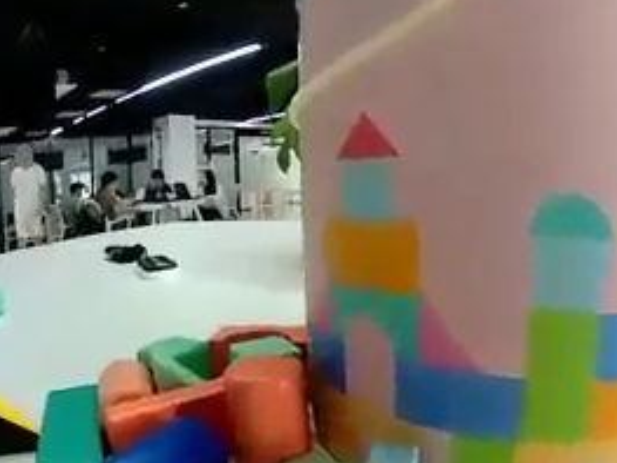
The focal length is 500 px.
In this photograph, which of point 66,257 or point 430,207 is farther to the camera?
point 66,257

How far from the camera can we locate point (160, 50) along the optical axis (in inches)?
195.02

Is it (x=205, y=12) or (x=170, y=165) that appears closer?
(x=205, y=12)

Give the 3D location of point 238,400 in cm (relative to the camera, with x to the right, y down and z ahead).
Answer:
(-2.5, 5.6, 15.9)

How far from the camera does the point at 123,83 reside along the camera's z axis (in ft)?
17.62

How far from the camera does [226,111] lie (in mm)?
5888

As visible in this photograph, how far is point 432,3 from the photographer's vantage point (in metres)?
0.12

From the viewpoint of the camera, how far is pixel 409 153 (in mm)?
133

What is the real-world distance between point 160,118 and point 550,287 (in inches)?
239.88

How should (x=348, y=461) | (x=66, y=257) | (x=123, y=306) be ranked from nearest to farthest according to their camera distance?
(x=348, y=461), (x=123, y=306), (x=66, y=257)

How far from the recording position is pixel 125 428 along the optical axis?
164 mm

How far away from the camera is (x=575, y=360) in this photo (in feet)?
0.38

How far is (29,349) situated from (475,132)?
37.0 centimetres

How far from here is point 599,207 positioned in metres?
0.11

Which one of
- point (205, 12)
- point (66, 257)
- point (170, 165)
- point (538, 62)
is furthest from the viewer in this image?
point (170, 165)

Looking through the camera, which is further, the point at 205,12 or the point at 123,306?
the point at 205,12

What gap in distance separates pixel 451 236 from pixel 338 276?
0.155 feet

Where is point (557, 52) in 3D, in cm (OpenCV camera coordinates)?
(6.1, -4.8, 10.9)

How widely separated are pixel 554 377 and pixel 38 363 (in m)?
0.33

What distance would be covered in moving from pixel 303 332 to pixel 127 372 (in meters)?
0.09

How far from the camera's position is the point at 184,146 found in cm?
579.5

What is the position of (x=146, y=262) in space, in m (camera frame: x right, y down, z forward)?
(-0.226, 0.036, 0.664)

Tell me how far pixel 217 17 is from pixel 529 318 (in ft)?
15.89
